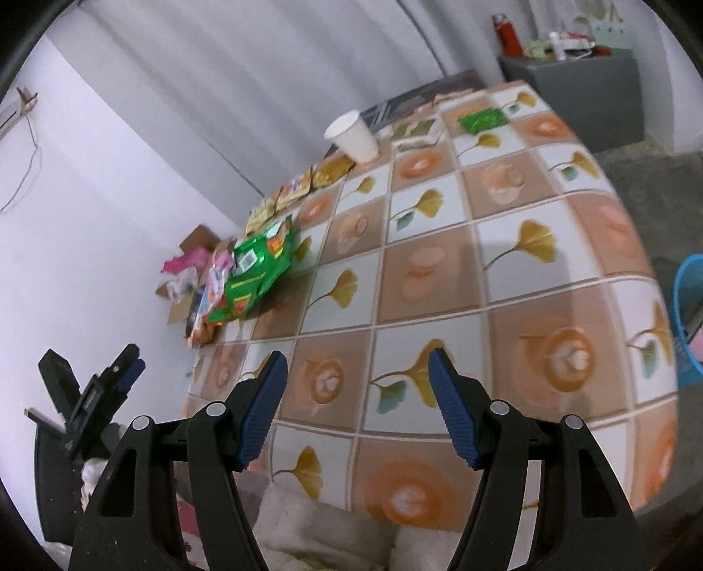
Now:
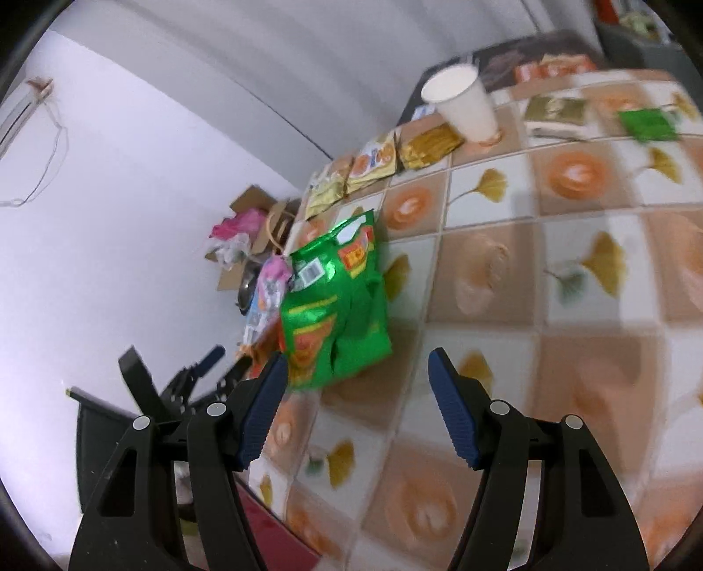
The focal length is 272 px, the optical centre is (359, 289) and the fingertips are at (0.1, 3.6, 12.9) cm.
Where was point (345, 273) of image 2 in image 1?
[271, 256]
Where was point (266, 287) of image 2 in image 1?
[215, 275]
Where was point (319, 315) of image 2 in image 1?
[252, 287]
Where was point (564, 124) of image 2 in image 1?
[416, 137]
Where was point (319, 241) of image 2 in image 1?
[254, 239]
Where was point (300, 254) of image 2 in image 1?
[240, 249]
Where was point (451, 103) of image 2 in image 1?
[340, 137]
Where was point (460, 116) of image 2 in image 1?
[348, 146]
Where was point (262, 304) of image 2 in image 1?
[210, 294]
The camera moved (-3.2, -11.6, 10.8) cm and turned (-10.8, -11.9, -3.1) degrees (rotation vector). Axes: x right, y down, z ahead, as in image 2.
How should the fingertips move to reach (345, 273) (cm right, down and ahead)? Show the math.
In image 1: (271, 256)
Lens distortion: small
Without the rotation = (271, 256) rotated by (10.8, 11.9, 3.1) degrees = (331, 201)
Shift in y = 201 - 273 = -72 px
Pixels from centre = 201 - 289 = -88 px
Depth = (focal length * move down - pixels from centre * move ahead) / shift = (272 * (-11.6) - (-88) * 10.8) / (-72) = (-3155.2 - (-950.4)) / (-72) = -2204.8 / (-72) = 30.6 cm
Right of the camera = (x - centre x) * depth / focal length = (345 - 359) * 30.6 / 272 = -1.6 cm
Down from the camera = (y - centre y) * depth / focal length = (273 - 289) * 30.6 / 272 = -1.8 cm
From the fingertips = (right, down, depth) - fingertips = (-1.6, -1.8, 30.6) - (0.1, 3.6, 12.9) = (-1.7, -5.4, 17.7) cm
Would closing now pinch that exact spot? no
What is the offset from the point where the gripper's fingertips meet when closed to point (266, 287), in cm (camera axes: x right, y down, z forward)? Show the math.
In image 1: (215, 275)
Lens distortion: large, but it has little effect on this depth
Without the rotation = (215, 275) rotated by (10.8, 11.9, 3.1) degrees = (280, 220)
Shift in y = 220 - 287 = -67 px
Pixels from centre = 220 - 289 = -69 px
Depth = (focal length * move down - pixels from centre * move ahead) / shift = (272 * (-11.6) - (-69) * 10.8) / (-67) = (-3155.2 - (-745.2)) / (-67) = -2410 / (-67) = 36.0 cm
Right of the camera ≈ -12.8 cm
Down from the camera ≈ -0.3 cm
From the fingertips = (right, down, depth) - fingertips = (-12.8, -0.3, 36.0) - (0.1, 3.6, 12.9) = (-12.9, -3.9, 23.1) cm
Would closing now pinch that exact spot? no
